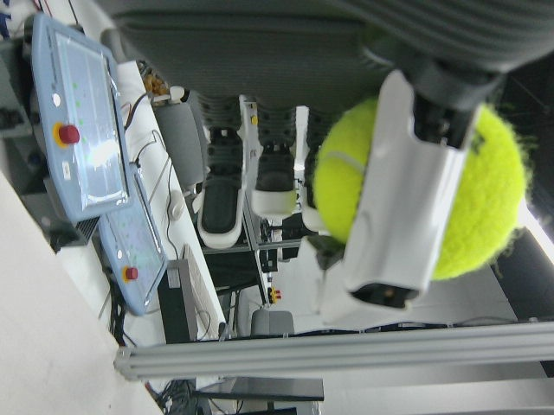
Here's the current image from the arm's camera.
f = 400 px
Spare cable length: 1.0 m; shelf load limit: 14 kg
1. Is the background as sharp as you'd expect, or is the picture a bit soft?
A bit soft and hazy
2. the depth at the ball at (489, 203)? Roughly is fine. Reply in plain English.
The distance between the lens and the ball at (489, 203) is 98 millimetres.
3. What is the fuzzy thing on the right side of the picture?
A yellow-green tennis ball
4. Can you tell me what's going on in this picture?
A robot hand with dark and white fingers is next to a yellow-green tennis ball, with blue-framed control panels, tables and cables in a workspace behind it.
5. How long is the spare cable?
The spare cable is 1.0 m long.
